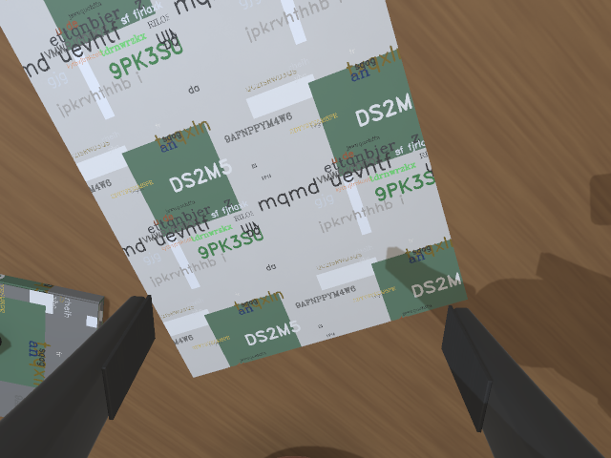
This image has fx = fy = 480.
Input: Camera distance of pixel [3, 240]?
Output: ~0.326 m
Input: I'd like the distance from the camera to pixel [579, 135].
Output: ~0.286 m
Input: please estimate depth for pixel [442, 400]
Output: ~0.363 m
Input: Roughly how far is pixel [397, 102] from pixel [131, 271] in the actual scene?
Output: ~0.209 m
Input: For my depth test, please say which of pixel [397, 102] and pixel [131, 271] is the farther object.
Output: pixel [131, 271]
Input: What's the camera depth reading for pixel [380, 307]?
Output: ~0.334 m
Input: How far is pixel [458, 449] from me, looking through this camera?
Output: ~0.380 m
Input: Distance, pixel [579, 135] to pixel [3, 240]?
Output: ~0.377 m
